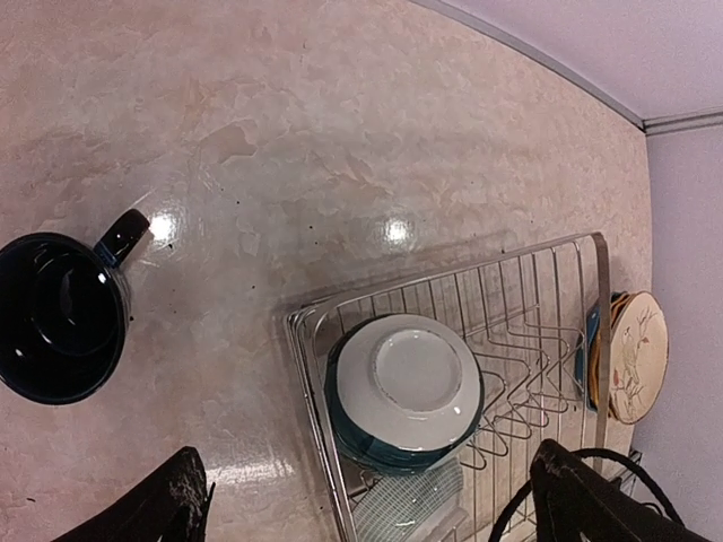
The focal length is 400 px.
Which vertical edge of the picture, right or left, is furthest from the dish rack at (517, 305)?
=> left
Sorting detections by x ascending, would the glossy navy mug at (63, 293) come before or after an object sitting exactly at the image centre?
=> before
